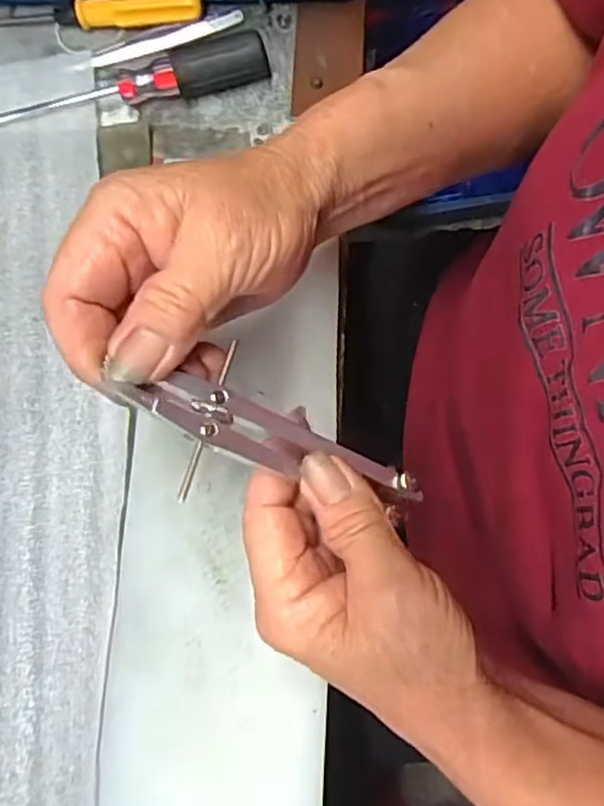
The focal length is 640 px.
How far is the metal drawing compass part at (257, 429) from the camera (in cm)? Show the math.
Edges: (95, 384), (420, 501)
Actual size ≈ 11.8 cm
Size in pixels = √((420 − 95)² + (501 − 384)²) = 345 px
Distance from the camera = focal length × actual size / size in pixels = 640 × 11.8 / 345 = 21.9 cm
